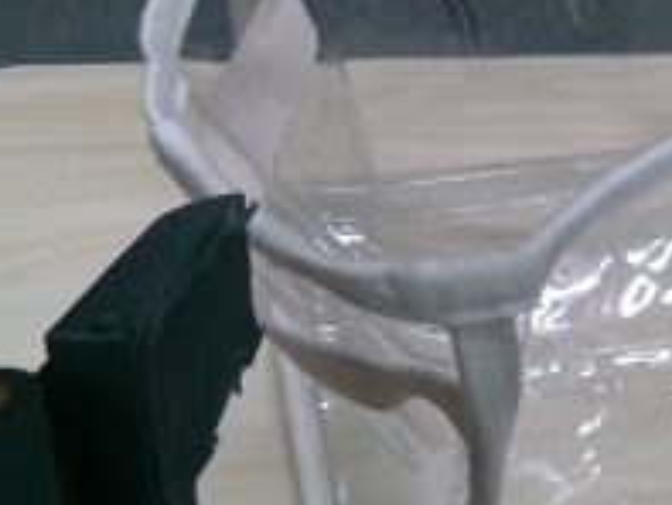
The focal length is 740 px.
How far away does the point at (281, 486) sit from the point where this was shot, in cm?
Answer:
29.2
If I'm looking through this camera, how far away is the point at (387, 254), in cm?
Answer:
33.4
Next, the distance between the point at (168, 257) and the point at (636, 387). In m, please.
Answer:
0.272
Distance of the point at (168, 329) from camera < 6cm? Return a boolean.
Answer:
False
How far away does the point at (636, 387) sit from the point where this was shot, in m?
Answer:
0.307
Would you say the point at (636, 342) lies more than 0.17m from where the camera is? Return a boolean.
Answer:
True
